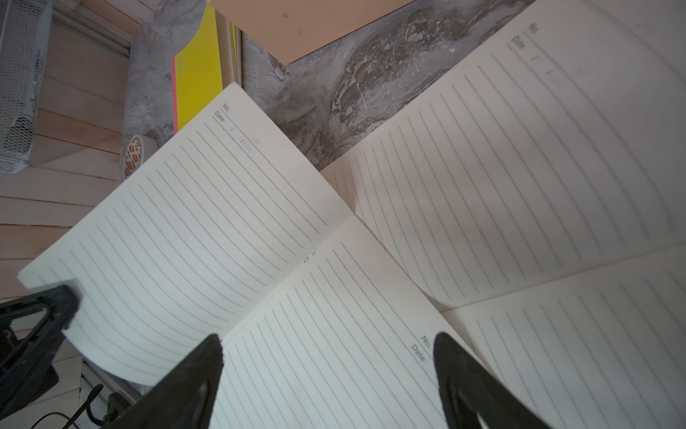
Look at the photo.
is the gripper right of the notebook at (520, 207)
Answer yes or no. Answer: No
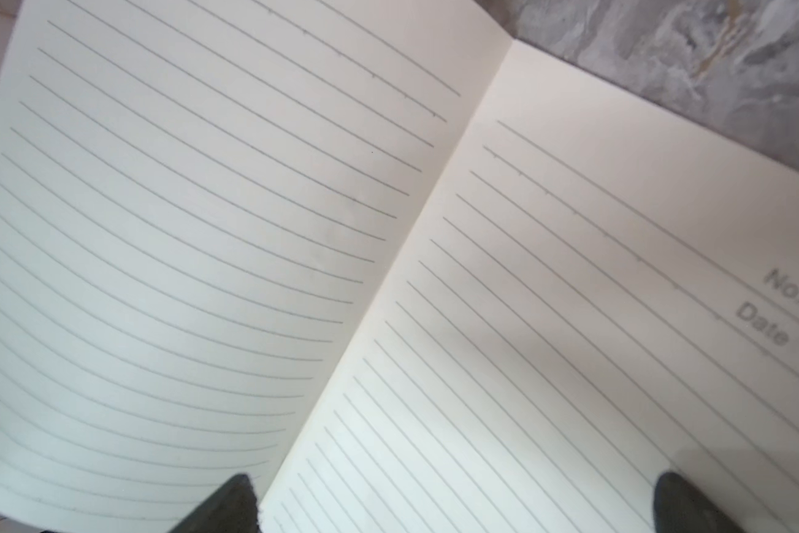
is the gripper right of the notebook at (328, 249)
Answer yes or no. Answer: Yes
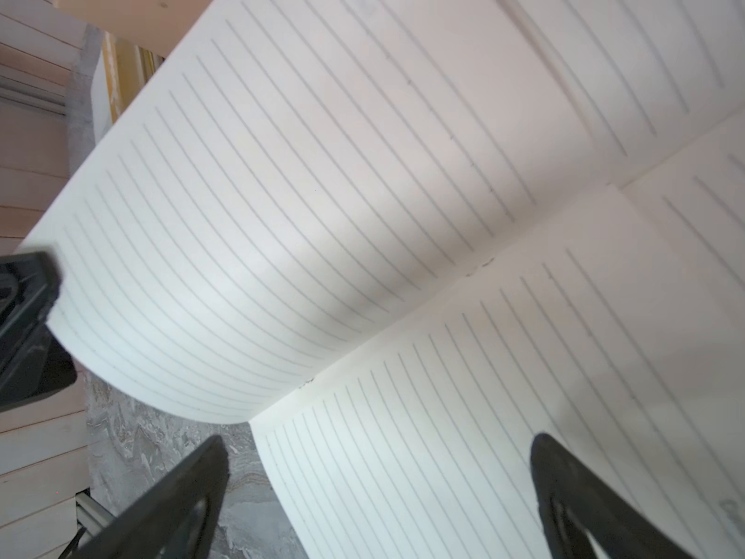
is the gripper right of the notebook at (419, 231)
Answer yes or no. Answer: No
